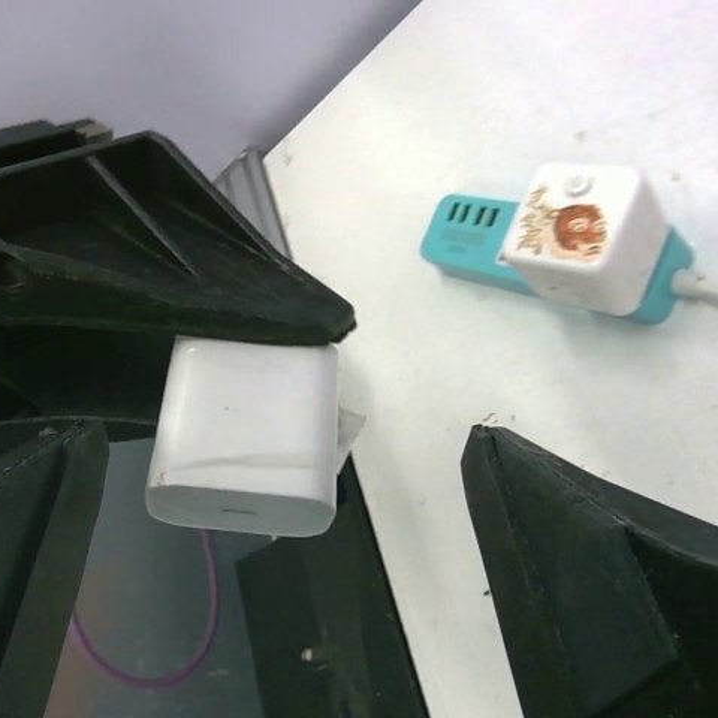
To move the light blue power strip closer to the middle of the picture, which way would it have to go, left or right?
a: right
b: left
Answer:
b
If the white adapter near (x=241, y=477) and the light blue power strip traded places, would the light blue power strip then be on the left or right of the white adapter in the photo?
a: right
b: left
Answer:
b
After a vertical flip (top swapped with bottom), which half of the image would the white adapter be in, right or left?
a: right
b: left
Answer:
b
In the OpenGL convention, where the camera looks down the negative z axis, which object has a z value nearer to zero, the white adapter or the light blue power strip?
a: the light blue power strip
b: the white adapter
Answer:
b
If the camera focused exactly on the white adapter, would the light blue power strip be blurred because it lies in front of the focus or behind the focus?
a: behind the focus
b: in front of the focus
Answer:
a
